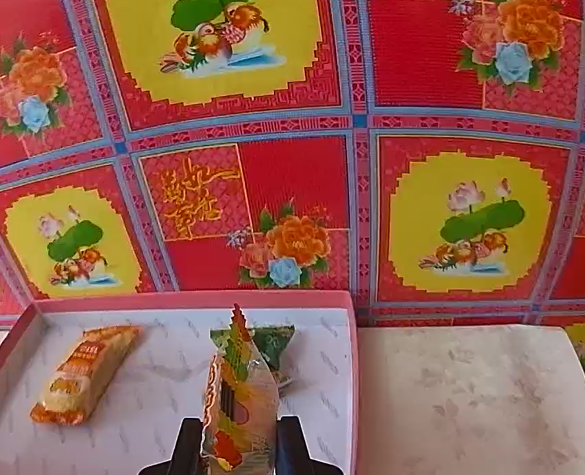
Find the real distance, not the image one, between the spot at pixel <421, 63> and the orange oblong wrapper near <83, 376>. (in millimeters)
Approximately 296 millimeters.

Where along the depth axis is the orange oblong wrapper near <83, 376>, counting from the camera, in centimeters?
Close to 26.1 centimeters.

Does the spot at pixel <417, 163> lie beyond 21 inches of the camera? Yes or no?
no

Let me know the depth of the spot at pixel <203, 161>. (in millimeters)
It's 260 millimeters away.

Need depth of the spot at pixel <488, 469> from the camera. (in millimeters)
Approximately 199 millimeters.

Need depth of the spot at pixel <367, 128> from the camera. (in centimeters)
I'd say 24.1 centimeters.

